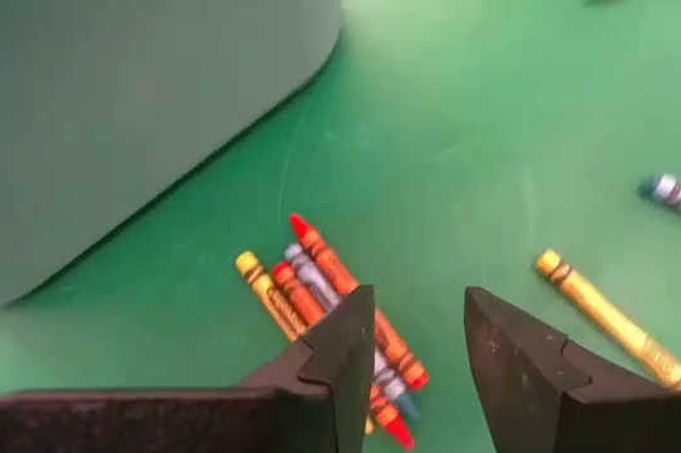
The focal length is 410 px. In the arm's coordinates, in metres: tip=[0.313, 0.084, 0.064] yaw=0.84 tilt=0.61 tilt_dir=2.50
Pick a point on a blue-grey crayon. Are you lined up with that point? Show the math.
Blue-grey crayon: at (389, 381)
Spot straight below the gripper: (418, 318)
Offset right in the picture ≈ -0.013 m
Offset up in the picture ≈ -0.025 m
Picture right, in the arm's axes = (cos(yaw), sin(yaw)) = (cos(0.84), sin(0.84)) = (0.667, 0.745)
Picture up, in the arm's axes = (-sin(yaw), cos(yaw)) = (-0.745, 0.667)
Move = offset right * picture right + offset up * picture up = -0.013 * (0.667, 0.745) + (-0.025) * (-0.745, 0.667) = (0.010, -0.026) m
Goal = tip + move = (0.313, 0.084) + (0.010, -0.026) = (0.323, 0.058) m
Distance to move = sqrt(0.010^2 + (-0.026)^2) = 0.028 m
Lined up (within 0.02 m)? 0.028 >= 0.02, so no
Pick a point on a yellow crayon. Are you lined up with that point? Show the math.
Yellow crayon: at (640, 344)
Spot straight below the gripper: (418, 318)
Offset right in the picture ≈ 0.086 m
Offset up in the picture ≈ -0.011 m
Picture right, in the arm's axes = (cos(yaw), sin(yaw)) = (cos(0.84), sin(0.84)) = (0.667, 0.745)
Picture up, in the arm's axes = (-sin(yaw), cos(yaw)) = (-0.745, 0.667)
Move = offset right * picture right + offset up * picture up = 0.086 * (0.667, 0.745) + (-0.011) * (-0.745, 0.667) = (0.066, 0.057) m
Goal = tip + move = (0.313, 0.084) + (0.066, 0.057) = (0.379, 0.141) m
Distance to move = sqrt(0.066^2 + 0.057^2) = 0.087 m
Lined up (within 0.02 m)? 0.087 >= 0.02, so no
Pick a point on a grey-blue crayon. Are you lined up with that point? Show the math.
Grey-blue crayon: at (666, 189)
Spot straight below the gripper: (418, 318)
Offset right in the picture ≈ 0.106 m
Offset up in the picture ≈ 0.052 m
Picture right, in the arm's axes = (cos(yaw), sin(yaw)) = (cos(0.84), sin(0.84)) = (0.667, 0.745)
Picture up, in the arm's axes = (-sin(yaw), cos(yaw)) = (-0.745, 0.667)
Move = offset right * picture right + offset up * picture up = 0.106 * (0.667, 0.745) + 0.052 * (-0.745, 0.667) = (0.032, 0.114) m
Goal = tip + move = (0.313, 0.084) + (0.032, 0.114) = (0.345, 0.198) m
Distance to move = sqrt(0.032^2 + 0.114^2) = 0.118 m
Lined up (within 0.02 m)? 0.118 >= 0.02, so no
